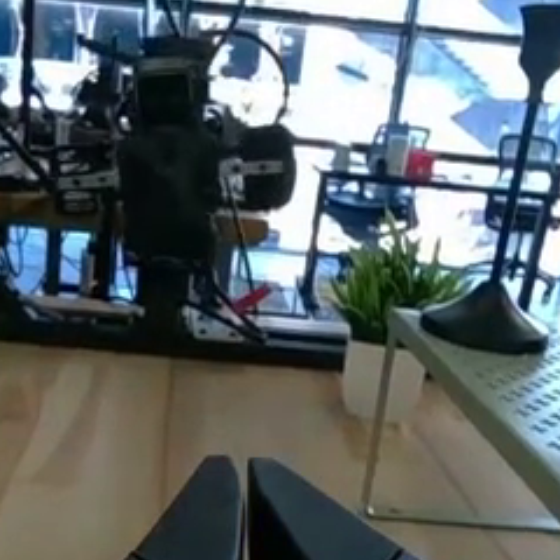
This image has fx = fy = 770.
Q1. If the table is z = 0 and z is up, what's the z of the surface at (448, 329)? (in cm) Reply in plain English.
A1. Its height is 14.0 centimetres.

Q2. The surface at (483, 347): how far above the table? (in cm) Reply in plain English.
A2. Its height is 13.7 centimetres.

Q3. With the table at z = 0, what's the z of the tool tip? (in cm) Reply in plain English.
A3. The tips are 19.5 centimetres up.

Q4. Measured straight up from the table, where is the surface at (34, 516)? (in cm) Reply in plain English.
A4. Its height is 0.0 centimetres.

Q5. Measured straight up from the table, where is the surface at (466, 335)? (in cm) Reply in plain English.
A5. It's 14.0 centimetres up.

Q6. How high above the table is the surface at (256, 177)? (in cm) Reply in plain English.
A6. Its height is 19.1 centimetres.

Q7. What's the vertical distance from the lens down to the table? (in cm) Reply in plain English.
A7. It's 24.8 centimetres up.

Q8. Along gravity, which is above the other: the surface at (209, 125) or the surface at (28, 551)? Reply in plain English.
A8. The surface at (209, 125) is higher.

